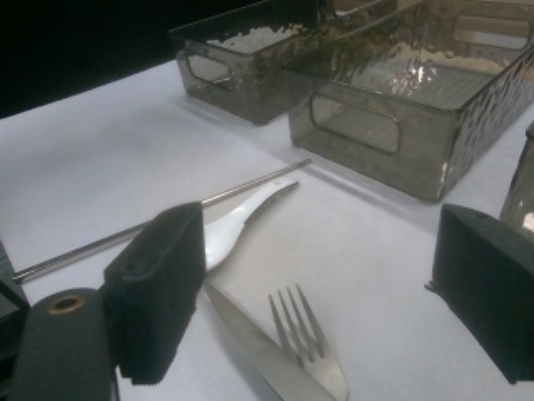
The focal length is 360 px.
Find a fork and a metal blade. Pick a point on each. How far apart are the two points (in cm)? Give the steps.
Fork: at (307, 348), depth: about 19.4 cm
Metal blade: at (287, 380), depth: about 16.9 cm
Difference across the image: about 1.2 cm
Depth difference = 19.4 - 16.9 = 2.5 cm
Total distance = sqrt(difference across the image^2 + depth difference^2) = sqrt(1.2^2 + 2.5^2) = 2.8 cm
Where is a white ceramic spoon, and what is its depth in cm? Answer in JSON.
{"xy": [221, 231], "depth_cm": 26.5}
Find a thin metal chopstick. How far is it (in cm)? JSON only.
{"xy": [105, 243], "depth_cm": 27.1}
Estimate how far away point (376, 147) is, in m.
0.272
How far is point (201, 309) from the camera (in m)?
0.218
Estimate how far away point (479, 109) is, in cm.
24.7
